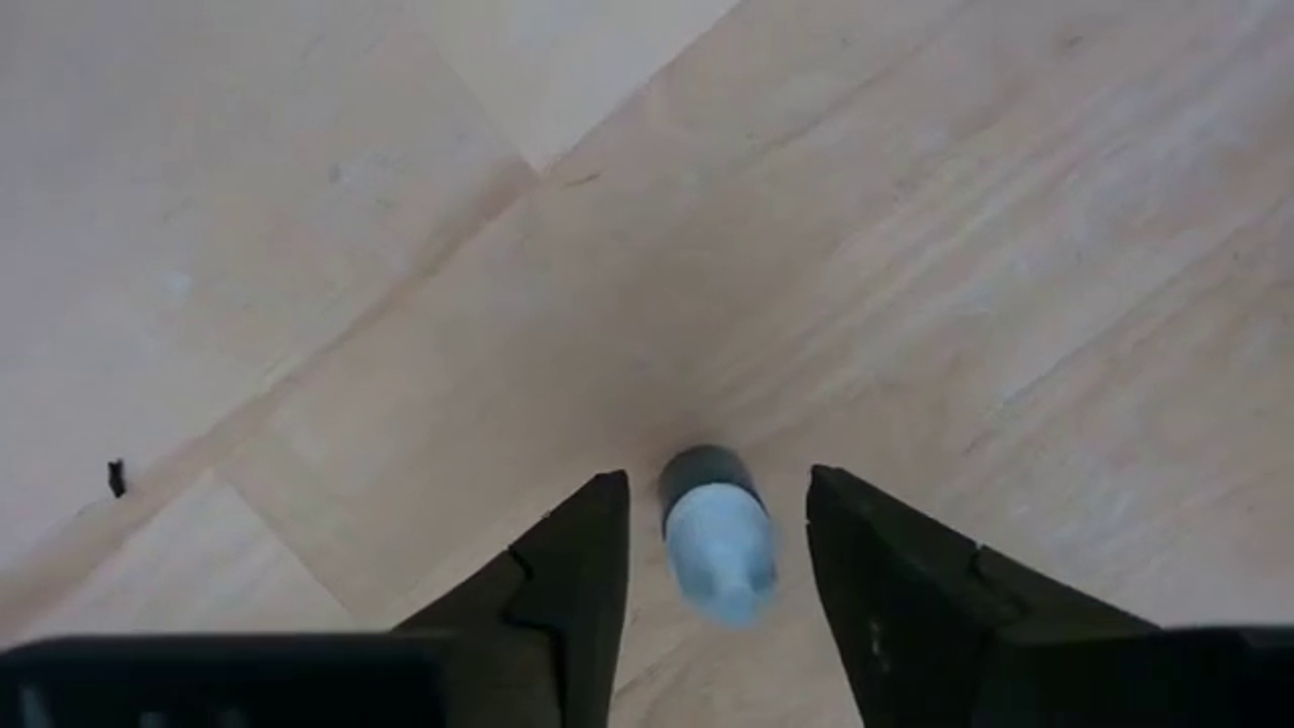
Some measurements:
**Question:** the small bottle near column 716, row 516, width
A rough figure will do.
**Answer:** 2 cm

